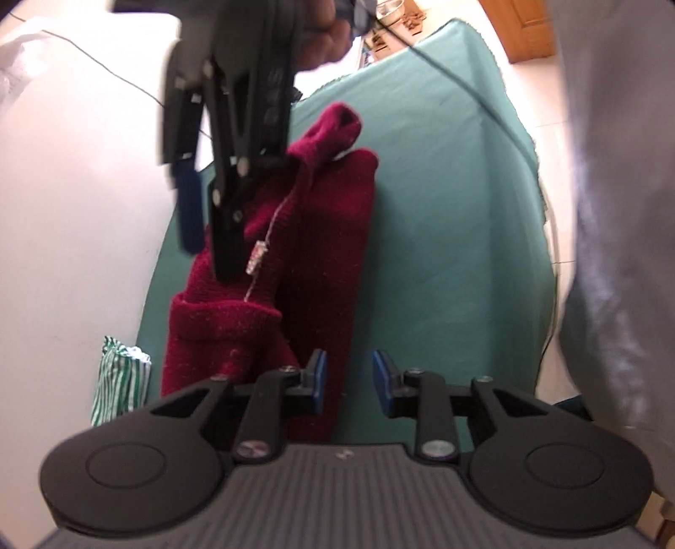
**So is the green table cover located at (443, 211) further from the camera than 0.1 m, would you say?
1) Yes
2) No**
1

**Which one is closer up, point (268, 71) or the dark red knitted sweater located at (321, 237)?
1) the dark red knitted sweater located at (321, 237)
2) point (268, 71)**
2

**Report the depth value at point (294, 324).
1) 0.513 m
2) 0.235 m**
2

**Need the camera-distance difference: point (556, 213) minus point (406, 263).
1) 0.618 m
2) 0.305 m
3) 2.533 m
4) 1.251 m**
1

